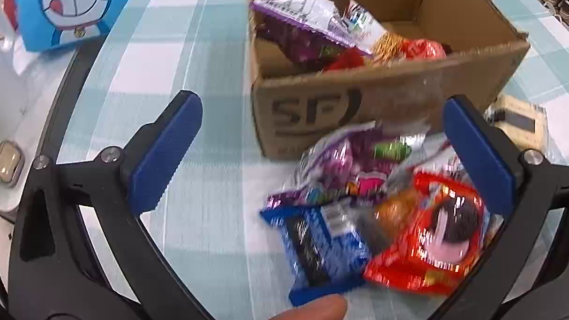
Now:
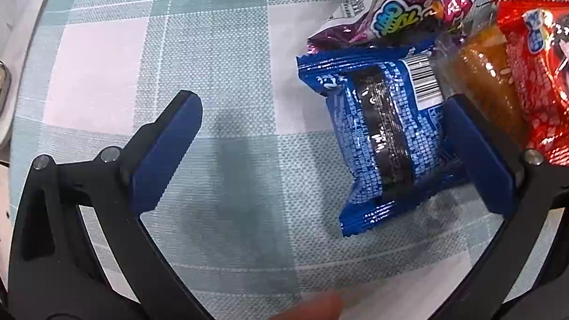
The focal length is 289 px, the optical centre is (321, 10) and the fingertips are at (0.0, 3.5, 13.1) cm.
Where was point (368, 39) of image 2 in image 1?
[305, 204]
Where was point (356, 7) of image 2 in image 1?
[301, 178]
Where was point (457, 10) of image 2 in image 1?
[370, 186]
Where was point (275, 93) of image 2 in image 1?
[246, 228]
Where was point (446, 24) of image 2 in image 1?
[361, 194]
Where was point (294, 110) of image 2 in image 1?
[260, 238]
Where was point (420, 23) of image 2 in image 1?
[338, 198]
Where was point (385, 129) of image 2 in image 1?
[307, 250]
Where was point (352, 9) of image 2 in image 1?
[298, 178]
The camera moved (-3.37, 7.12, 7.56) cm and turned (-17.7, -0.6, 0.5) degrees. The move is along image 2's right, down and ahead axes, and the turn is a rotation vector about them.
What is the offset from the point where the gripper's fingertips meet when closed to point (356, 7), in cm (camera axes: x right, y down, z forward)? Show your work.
Match in image 1: (301, 178)
Lens distortion: too large to triangulate
Depth by eye ≈ 16.6 cm
Right of the camera = (x - centre x) · depth / focal length = (356 - 321) · 16.6 / 289 = 2.0 cm
Down from the camera = (y - centre y) · depth / focal length = (7 - 10) · 16.6 / 289 = -0.2 cm
From the fingertips = (right, down, depth) - fingertips = (2.0, -0.2, 16.6) - (0.0, 3.5, 13.1) = (2.0, -3.7, 3.5) cm
Would closing now pinch that exact spot? no
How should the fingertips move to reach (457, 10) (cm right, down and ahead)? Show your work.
Match in image 1: (370, 186)
Lens distortion: large, but it has little effect on this depth
With the camera's turn undone = (370, 186) rotated by (17.7, 0.6, -0.5) degrees = (368, 80)
Shift in x = 368 - 457 = -89 px
Pixels from centre = 368 - 321 = 47 px
Depth = (focal length · move right - pixels from centre · move ahead) / shift = (289 · (-3.37) - 47 · 7.56) / (-89) = (-973.93 - 355.32) / (-89) = -1329.25 / (-89) = 14.9 cm
Right of the camera ≈ 7.6 cm
Down from the camera ≈ 0.0 cm
From the fingertips = (right, down, depth) - fingertips = (7.6, 0.0, 14.9) - (0.0, 3.5, 13.1) = (7.6, -3.5, 1.8) cm
Would closing now pinch that exact spot? no
